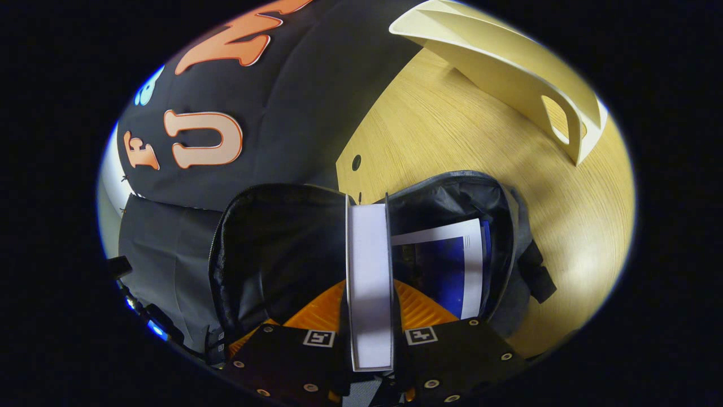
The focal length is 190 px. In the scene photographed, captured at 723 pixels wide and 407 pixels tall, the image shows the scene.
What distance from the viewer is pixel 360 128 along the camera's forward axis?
55.6 centimetres

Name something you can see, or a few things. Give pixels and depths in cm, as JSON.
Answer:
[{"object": "white-edged book", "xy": [369, 271], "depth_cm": 12.4}]

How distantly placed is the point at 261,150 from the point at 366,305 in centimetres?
63.4

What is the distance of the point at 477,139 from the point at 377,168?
0.271 meters

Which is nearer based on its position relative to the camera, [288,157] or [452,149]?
[452,149]

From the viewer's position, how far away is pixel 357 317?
107mm

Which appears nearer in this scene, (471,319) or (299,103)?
(471,319)

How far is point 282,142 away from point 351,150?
0.803ft

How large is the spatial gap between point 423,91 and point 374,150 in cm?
22.7

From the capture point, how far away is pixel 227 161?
0.519 meters

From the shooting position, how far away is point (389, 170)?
403mm

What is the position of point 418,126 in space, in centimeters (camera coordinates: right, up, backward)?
(11.5, 19.1, -32.4)

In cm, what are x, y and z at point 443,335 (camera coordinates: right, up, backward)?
(3.6, -6.5, -5.6)

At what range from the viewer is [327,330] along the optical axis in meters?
0.072

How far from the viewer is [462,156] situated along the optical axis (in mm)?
238

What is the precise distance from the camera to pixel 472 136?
0.719 ft

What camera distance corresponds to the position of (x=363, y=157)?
51.8cm
